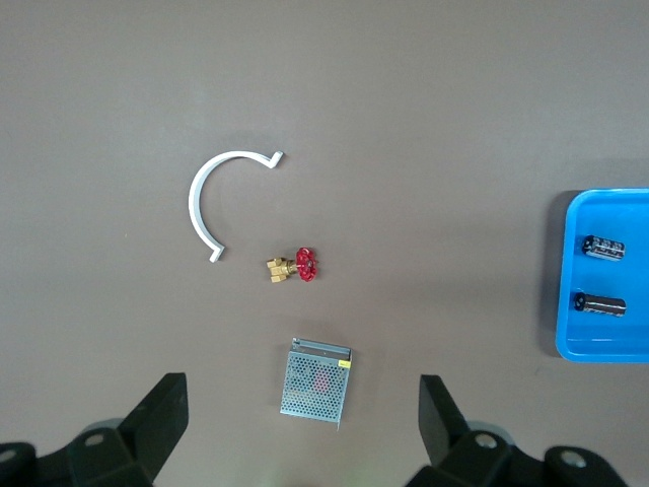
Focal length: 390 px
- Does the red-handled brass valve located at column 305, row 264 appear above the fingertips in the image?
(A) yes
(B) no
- A
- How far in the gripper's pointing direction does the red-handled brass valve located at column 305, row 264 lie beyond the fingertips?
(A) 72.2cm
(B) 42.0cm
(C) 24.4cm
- B
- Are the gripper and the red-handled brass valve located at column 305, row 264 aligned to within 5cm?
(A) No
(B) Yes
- B
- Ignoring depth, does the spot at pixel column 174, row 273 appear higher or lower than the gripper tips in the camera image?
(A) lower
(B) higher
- B
